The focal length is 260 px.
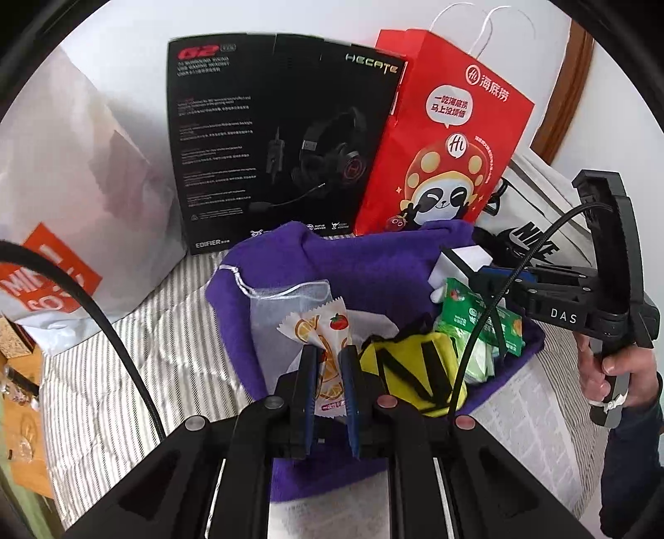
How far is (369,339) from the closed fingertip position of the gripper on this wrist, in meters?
0.083

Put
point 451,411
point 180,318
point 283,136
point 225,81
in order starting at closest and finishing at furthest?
point 225,81 → point 451,411 → point 283,136 → point 180,318

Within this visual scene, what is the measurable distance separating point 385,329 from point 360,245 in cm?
10.1

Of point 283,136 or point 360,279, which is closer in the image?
point 283,136

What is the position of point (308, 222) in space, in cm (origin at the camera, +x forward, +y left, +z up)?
(29.3, 2.3, 7.7)

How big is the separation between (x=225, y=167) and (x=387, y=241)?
194 mm

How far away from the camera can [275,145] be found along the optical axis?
0.666ft

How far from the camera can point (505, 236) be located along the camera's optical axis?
1.186ft

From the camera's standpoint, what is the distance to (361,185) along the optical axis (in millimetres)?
276

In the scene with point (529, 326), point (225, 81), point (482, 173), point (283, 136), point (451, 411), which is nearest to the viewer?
point (225, 81)

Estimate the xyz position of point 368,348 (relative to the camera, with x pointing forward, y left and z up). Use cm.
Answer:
(19.7, -3.2, -4.8)

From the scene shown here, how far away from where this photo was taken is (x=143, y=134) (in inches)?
5.97

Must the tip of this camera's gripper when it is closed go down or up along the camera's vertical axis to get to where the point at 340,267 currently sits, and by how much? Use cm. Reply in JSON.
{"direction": "up", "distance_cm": 5.6}

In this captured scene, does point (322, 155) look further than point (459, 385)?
Yes

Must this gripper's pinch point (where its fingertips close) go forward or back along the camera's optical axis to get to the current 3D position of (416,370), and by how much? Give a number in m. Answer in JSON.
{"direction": "forward", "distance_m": 0.065}

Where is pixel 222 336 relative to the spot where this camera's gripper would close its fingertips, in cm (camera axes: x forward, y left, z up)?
(5.9, 8.4, -0.4)

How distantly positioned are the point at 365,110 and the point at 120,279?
10.85 inches

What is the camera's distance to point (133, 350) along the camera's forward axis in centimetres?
18.7

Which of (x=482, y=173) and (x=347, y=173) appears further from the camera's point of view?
(x=482, y=173)

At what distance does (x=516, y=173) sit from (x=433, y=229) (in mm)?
194

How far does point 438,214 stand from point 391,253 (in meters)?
0.110

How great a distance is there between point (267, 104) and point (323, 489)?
293mm

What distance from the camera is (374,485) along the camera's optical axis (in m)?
0.157

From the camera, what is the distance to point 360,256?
0.921 ft

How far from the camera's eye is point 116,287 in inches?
6.69

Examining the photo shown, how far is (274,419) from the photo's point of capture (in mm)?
69

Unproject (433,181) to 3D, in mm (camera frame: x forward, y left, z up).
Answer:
(284, -133, 134)
